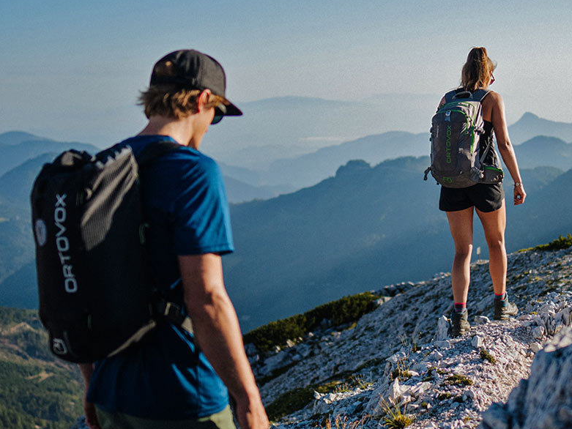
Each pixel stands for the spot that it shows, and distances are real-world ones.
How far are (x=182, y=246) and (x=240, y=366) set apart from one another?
3.00 ft

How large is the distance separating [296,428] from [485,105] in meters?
7.05

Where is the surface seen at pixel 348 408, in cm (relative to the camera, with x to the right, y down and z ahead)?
(119, 368, 1014)

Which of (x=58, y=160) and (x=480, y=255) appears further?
(x=480, y=255)

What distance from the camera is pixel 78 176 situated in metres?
4.01

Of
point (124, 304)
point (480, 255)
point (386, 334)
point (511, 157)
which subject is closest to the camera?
point (124, 304)

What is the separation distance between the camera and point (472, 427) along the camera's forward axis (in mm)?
6871

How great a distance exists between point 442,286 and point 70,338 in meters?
20.5

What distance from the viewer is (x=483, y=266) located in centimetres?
2370

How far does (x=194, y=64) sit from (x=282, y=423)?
9002 millimetres

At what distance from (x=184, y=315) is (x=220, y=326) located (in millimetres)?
401

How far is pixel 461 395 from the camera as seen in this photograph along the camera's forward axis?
8174 millimetres

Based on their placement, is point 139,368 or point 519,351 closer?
point 139,368

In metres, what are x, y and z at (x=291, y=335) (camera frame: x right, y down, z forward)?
(0.38, 5.93, 27.08)

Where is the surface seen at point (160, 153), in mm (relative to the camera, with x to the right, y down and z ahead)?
(-802, -398, 4188)

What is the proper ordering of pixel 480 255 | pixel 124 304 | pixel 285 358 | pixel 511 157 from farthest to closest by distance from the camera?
pixel 480 255, pixel 285 358, pixel 511 157, pixel 124 304

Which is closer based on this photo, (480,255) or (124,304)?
(124,304)

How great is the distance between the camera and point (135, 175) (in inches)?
161

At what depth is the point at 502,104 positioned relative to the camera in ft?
29.1

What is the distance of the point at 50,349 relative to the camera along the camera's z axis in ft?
14.9

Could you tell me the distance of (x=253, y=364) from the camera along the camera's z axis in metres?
26.4

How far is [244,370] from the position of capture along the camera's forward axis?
3.98 meters

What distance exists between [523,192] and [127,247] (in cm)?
696
